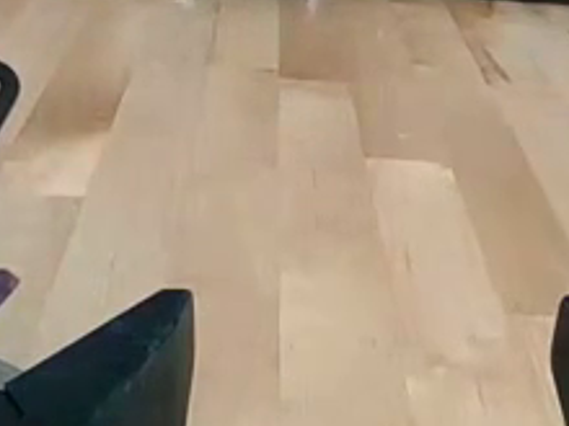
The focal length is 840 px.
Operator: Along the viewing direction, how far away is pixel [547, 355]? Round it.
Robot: Its depth is about 34 centimeters.
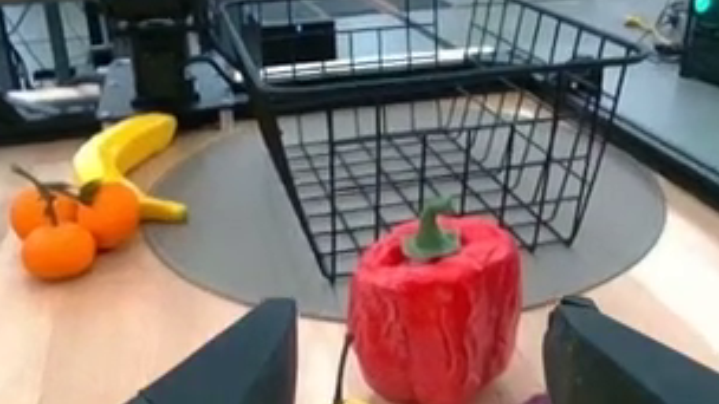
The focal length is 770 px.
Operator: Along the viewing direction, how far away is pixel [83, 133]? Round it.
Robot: Its depth is about 72 centimeters.
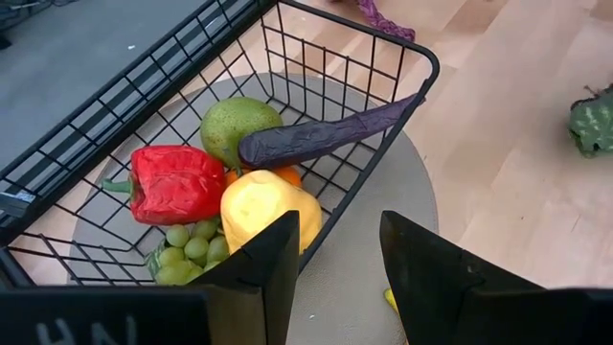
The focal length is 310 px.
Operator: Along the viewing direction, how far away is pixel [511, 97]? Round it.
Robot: Its depth is about 36 centimeters.
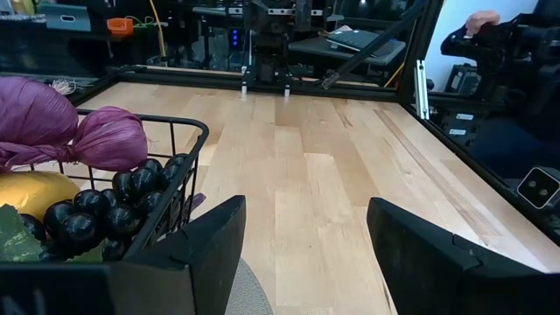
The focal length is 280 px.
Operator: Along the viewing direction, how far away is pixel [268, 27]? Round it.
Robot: Its depth is about 52 centimeters.
